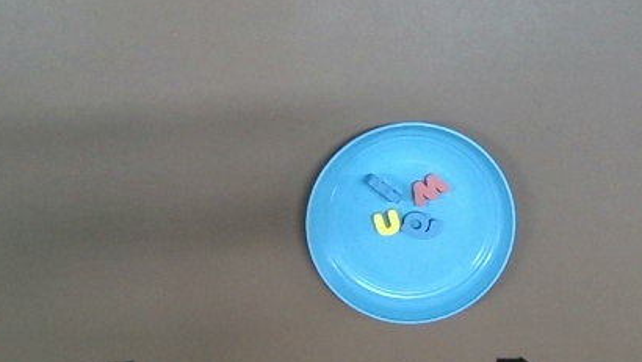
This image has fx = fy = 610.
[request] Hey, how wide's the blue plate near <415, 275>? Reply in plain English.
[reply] The real-world width of the blue plate near <415, 275> is close to 0.198 meters.
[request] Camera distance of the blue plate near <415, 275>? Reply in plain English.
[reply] The scene depth at the blue plate near <415, 275> is 0.599 meters.
